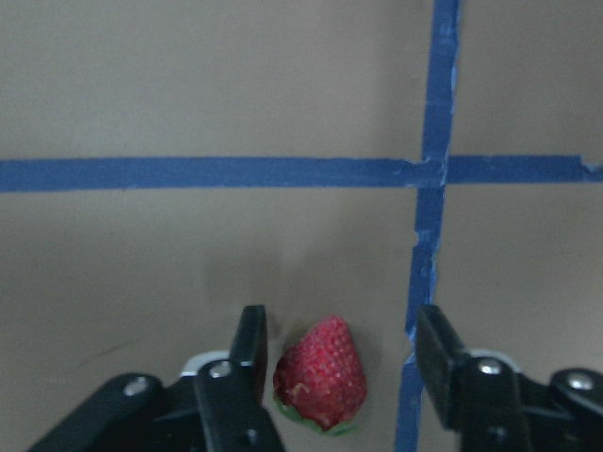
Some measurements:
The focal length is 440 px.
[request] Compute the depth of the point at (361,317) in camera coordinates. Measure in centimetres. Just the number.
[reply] 16.0
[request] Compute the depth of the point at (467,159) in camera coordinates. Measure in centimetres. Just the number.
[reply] 14.8
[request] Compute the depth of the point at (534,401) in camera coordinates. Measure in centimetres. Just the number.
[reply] 10.1
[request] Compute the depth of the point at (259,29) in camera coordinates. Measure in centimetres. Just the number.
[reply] 13.1
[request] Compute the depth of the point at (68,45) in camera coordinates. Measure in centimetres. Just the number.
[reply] 12.7
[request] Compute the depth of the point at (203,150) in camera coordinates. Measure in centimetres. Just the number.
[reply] 13.9
